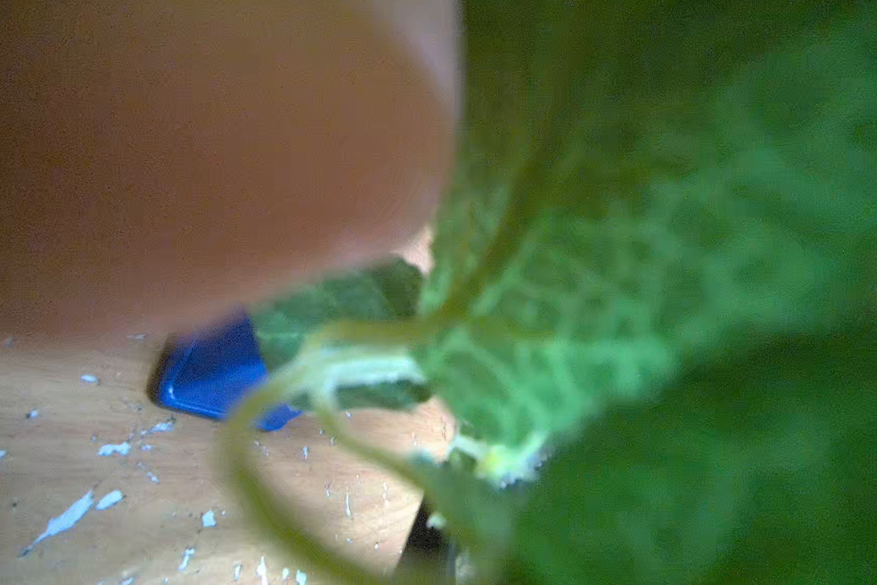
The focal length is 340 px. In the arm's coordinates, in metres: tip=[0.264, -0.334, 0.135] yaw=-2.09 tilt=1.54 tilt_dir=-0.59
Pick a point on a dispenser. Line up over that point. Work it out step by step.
Dispenser: at (207, 376)
Going straight down, the gripper lands at: (142, 560)
Offset right in the image ≈ -0.028 m, after correcting for the viewing angle (in raw pixels, the point is right of the landing spot)
Offset up in the image ≈ 0.049 m
Image right, in the arm's axes = (cos(yaw), sin(yaw)) = (cos(-2.09), sin(-2.09)) = (-0.496, -0.868)
Image up, in the arm's axes = (-sin(yaw), cos(yaw)) = (0.868, -0.496)
Move = offset right · image right + offset up · image up = -0.028 · (-0.496, -0.868) + 0.049 · (0.868, -0.496) = (0.056, 0.000) m
Target = tip + move = (0.264, -0.334) + (0.056, 0.000) = (0.320, -0.334) m
Length of the move = √(0.056² + 0.000²) = 0.056 m
Already lined up (within 0.02 m)? 0.056 ≥ 0.02, so no
